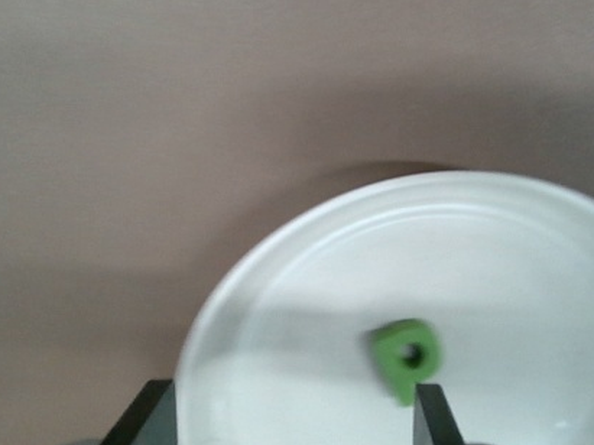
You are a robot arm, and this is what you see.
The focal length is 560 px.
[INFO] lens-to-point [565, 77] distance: 19 centimetres.
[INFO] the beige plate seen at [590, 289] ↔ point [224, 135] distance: 15 centimetres.
